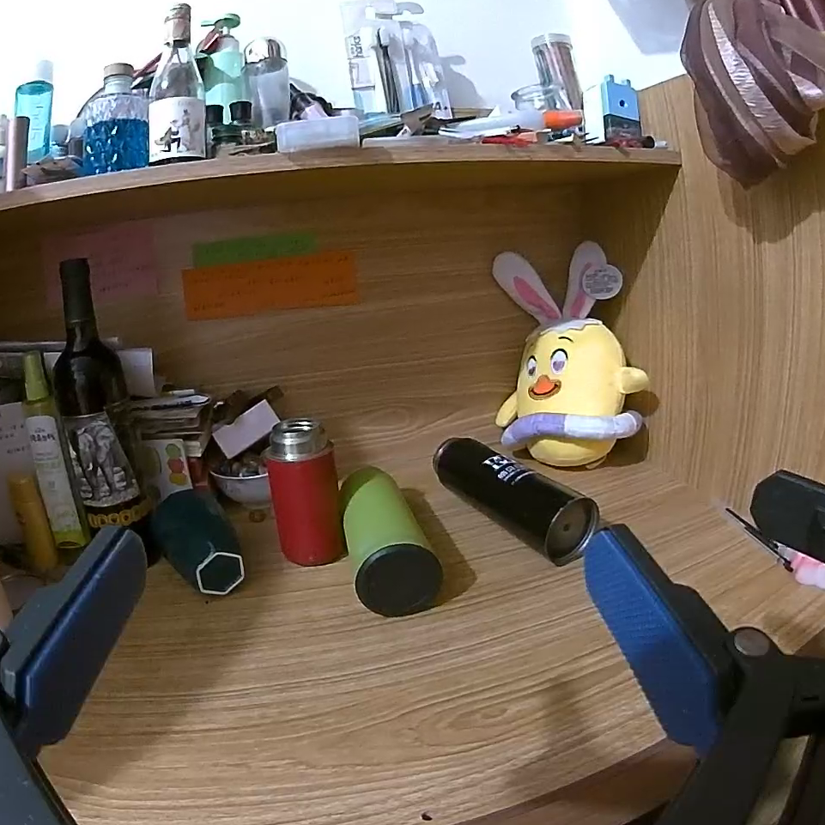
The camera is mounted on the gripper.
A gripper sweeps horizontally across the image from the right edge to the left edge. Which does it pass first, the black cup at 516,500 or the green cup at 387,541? The black cup
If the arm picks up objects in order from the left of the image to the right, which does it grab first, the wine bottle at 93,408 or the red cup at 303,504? The wine bottle
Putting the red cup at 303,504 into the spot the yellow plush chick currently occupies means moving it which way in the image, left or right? Right
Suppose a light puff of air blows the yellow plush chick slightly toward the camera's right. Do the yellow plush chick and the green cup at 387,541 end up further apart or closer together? Further apart
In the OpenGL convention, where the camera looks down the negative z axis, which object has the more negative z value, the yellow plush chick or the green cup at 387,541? The yellow plush chick
